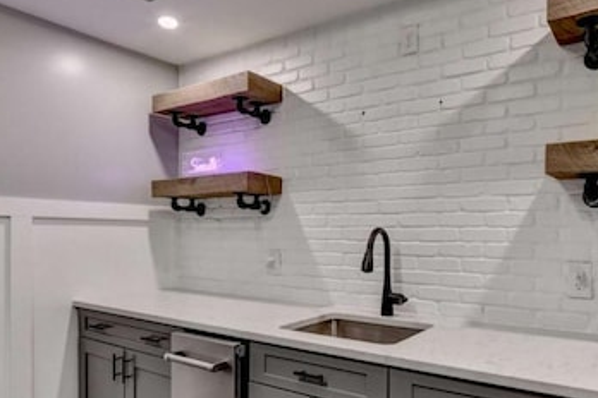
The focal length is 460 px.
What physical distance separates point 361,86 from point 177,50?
1.38 meters

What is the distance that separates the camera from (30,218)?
9.08ft

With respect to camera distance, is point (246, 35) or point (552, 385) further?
point (246, 35)

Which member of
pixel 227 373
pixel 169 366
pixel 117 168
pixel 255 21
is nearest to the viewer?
pixel 227 373

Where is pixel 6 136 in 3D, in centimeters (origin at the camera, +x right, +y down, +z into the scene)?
(-144, -30, 274)

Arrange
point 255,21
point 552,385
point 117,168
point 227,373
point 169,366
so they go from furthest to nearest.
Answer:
point 117,168 → point 255,21 → point 169,366 → point 227,373 → point 552,385

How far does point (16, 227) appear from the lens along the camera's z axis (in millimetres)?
2715

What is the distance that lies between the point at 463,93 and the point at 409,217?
0.62 metres

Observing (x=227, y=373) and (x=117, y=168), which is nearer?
(x=227, y=373)

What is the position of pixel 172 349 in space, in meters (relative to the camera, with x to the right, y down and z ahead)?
(-0.54, 0.68, 2.19)

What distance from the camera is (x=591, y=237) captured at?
5.28 feet

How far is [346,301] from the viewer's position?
2.39 meters

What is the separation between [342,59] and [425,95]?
22.1 inches

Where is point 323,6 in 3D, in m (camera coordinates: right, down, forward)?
(0.15, -0.97, 2.44)

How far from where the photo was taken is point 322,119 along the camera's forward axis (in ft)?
8.46

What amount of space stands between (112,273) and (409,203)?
1.92 m

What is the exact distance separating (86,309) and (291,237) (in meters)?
1.20

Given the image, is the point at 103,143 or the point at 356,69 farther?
the point at 103,143

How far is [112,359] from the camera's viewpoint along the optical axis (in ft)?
8.65

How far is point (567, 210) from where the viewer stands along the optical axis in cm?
168

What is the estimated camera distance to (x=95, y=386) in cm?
276

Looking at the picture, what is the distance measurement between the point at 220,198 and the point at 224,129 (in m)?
0.44

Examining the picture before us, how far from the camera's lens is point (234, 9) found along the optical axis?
2.56 meters
